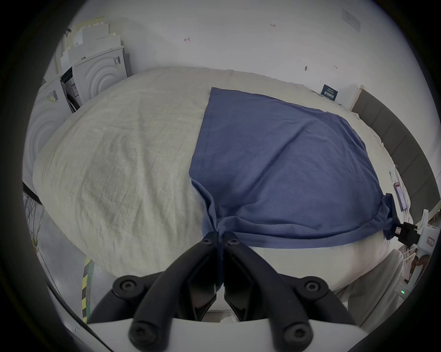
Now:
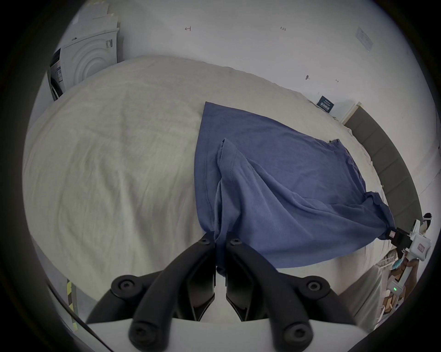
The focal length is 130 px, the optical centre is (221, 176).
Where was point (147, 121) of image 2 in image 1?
[159, 115]
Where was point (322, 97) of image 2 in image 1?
[325, 85]
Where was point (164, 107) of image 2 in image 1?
[172, 105]
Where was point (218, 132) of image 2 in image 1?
[215, 116]
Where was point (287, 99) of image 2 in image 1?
[287, 90]
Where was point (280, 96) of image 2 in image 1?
[279, 88]
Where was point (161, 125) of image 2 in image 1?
[170, 117]
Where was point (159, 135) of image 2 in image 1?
[168, 123]
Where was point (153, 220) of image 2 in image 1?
[160, 177]
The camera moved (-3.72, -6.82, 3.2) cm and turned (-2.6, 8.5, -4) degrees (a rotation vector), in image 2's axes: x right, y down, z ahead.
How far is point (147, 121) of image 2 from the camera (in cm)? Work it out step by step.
Same point in image 1: (159, 115)
Lens distortion: too large to triangulate
Depth by eye ≈ 21.9 cm
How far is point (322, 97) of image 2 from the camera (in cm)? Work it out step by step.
Same point in image 1: (325, 85)
Lens distortion: too large to triangulate
Depth by eye ≈ 78.2 cm
